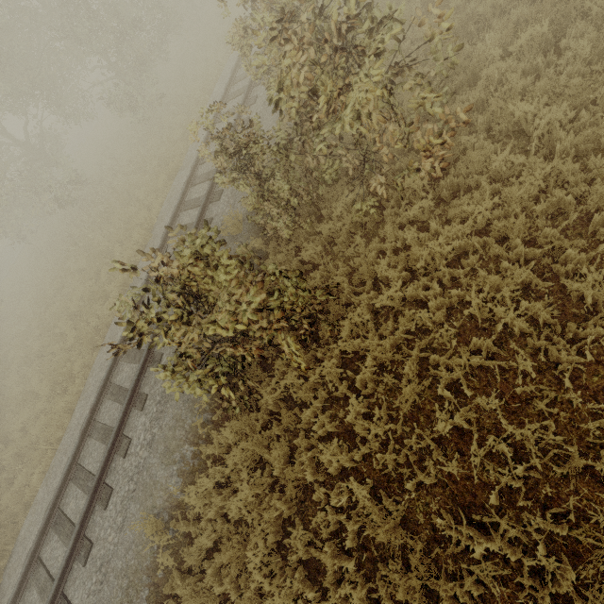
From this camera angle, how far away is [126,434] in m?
7.29

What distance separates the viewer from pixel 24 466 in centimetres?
1017

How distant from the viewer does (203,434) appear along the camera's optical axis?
6602 mm

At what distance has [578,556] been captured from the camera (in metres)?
3.36

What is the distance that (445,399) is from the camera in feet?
15.2

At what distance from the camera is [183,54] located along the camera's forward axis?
20.0 meters

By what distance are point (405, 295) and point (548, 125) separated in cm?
361

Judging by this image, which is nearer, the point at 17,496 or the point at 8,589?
the point at 8,589

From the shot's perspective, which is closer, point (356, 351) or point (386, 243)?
point (356, 351)

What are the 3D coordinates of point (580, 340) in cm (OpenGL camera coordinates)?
(375, -51, -406)

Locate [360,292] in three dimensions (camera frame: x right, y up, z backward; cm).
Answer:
(120, 20, -613)

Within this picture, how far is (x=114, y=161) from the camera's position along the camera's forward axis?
60.4 feet

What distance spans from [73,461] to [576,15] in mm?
14852

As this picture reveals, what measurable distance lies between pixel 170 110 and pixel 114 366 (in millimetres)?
15146

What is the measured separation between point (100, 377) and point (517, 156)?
37.5 ft

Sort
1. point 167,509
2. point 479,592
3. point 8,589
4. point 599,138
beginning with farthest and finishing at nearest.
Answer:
point 8,589, point 167,509, point 599,138, point 479,592

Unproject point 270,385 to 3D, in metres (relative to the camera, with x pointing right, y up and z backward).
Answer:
(-0.62, -1.64, -5.93)

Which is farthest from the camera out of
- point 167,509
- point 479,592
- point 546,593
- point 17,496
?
point 17,496

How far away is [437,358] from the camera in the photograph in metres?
4.64

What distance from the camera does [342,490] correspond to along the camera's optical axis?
4910 mm

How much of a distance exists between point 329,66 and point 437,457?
6254 mm

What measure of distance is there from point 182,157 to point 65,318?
835 centimetres

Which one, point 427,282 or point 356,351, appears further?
point 356,351
